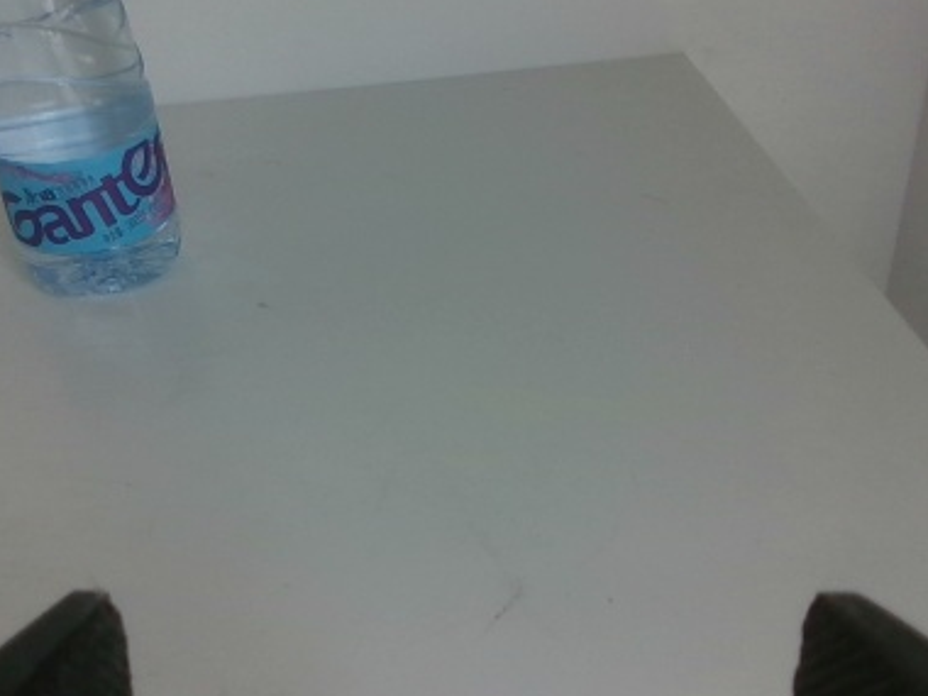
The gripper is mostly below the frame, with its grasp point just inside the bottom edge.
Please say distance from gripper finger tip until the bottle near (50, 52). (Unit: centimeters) 34.8
